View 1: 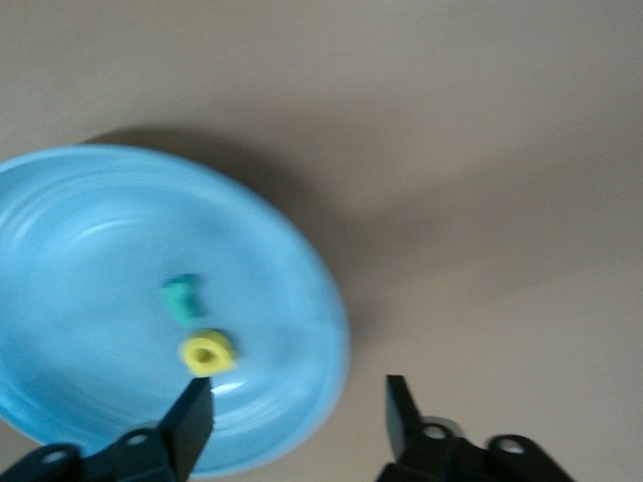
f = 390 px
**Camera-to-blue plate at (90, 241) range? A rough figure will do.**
19 centimetres

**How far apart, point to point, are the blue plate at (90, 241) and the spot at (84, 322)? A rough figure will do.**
5 centimetres

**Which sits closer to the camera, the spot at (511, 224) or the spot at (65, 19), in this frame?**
the spot at (65, 19)

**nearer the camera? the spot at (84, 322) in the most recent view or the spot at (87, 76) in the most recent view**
the spot at (87, 76) in the most recent view

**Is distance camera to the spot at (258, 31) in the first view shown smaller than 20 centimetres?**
yes

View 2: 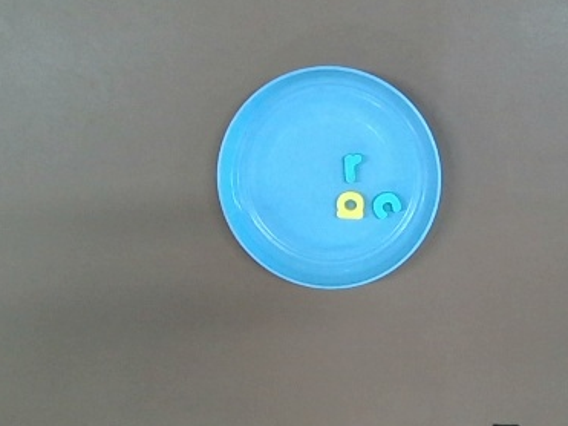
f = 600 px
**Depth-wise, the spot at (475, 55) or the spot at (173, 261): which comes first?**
the spot at (475, 55)

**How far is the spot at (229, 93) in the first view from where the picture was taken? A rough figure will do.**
16 centimetres

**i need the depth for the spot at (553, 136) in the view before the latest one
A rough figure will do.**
17 centimetres

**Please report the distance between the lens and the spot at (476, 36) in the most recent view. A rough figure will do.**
50 centimetres

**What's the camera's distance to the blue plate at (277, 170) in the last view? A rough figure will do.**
54 centimetres

